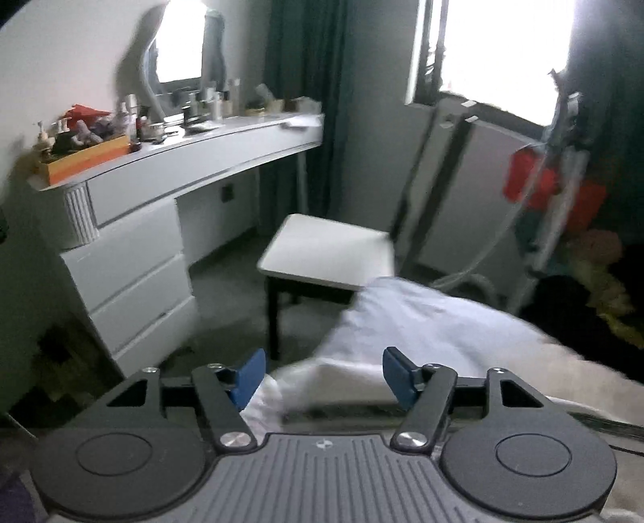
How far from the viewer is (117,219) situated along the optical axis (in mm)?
614

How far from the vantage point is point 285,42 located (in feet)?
3.719

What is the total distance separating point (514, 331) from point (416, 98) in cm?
130.6

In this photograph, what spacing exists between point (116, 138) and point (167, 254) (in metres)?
0.375

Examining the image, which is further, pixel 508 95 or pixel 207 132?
pixel 508 95

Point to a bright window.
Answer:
[502,48]

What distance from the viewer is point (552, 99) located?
872mm

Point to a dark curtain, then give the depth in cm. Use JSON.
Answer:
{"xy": [305, 81], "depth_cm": 126.7}

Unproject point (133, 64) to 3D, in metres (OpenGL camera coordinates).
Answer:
(-0.703, 0.771, -0.706)

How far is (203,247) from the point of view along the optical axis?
1.484 m

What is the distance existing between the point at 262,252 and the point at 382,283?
4.272ft

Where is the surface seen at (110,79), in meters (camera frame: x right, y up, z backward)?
(-0.756, 0.690, -0.664)

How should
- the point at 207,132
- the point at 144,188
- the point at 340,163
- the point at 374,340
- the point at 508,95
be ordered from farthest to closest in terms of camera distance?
the point at 340,163 → the point at 508,95 → the point at 207,132 → the point at 144,188 → the point at 374,340

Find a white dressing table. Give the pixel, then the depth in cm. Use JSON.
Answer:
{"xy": [193, 160], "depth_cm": 77.0}

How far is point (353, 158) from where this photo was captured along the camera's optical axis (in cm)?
148.8

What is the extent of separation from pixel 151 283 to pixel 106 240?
21.7cm

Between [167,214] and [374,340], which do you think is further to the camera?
[167,214]

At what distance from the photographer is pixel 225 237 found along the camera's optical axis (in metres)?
1.612

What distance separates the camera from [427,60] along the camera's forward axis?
1.106 metres

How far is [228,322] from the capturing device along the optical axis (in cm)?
124.4

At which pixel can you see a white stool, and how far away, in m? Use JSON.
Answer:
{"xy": [326, 253], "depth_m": 0.950}
